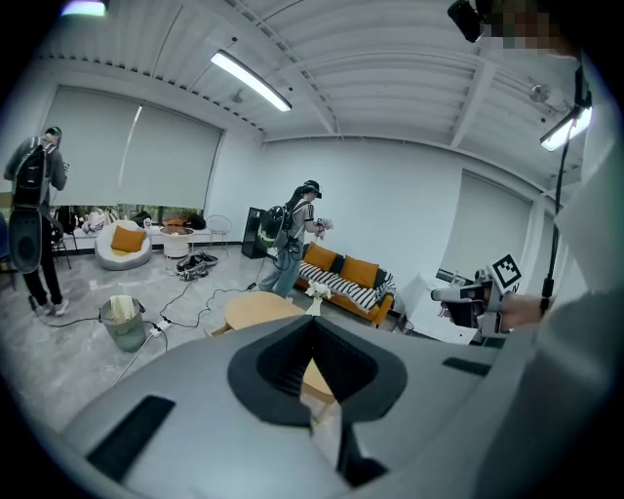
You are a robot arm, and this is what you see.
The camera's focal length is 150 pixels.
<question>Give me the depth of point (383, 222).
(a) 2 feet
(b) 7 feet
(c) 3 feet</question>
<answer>b</answer>
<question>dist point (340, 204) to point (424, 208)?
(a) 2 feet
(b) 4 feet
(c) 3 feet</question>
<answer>b</answer>
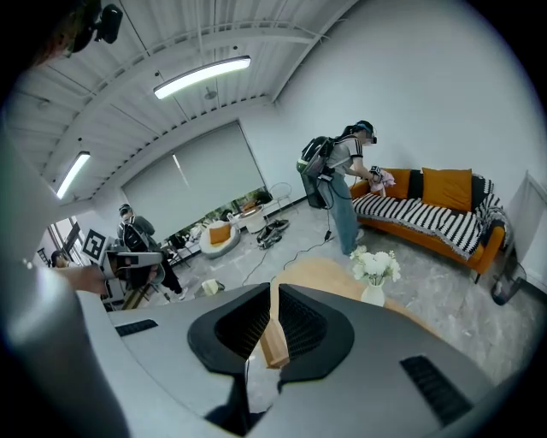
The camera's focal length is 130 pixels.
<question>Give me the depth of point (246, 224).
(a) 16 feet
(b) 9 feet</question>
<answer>b</answer>
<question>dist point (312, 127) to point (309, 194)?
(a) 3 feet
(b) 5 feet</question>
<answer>b</answer>
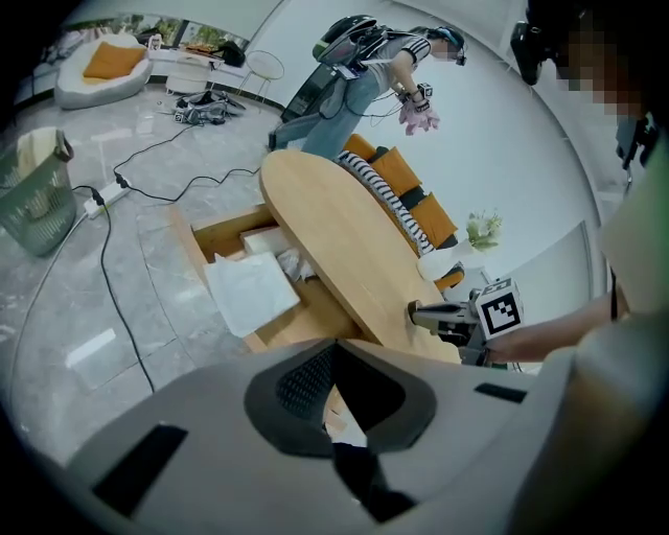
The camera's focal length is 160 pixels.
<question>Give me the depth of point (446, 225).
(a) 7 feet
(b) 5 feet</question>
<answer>b</answer>
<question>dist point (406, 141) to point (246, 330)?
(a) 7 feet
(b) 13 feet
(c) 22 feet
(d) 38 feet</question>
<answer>a</answer>
